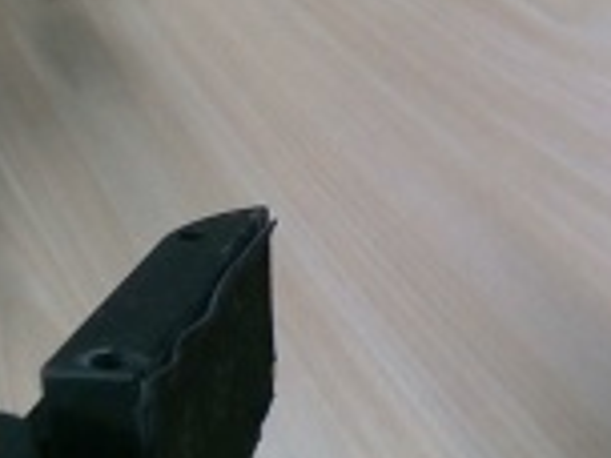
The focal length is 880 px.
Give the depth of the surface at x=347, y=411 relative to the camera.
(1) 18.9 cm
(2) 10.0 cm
1

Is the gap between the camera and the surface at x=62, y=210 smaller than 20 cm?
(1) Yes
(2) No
2

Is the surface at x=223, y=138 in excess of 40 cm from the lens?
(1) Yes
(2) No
2

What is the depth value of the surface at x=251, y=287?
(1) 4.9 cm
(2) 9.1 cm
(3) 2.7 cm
2

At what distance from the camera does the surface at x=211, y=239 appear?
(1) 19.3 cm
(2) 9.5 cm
2

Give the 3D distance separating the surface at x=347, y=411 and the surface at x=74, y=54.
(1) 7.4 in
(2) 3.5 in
1

